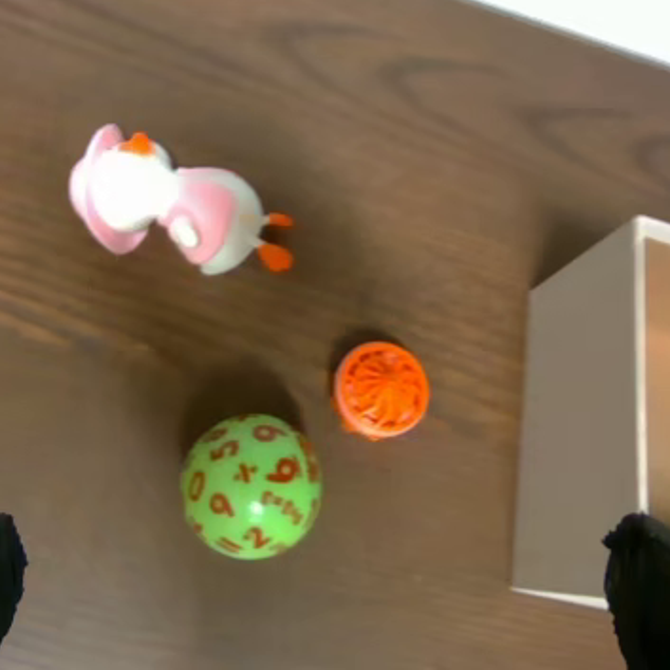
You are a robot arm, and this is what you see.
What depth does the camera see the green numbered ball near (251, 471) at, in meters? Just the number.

0.264

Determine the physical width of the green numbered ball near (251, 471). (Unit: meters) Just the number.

0.062

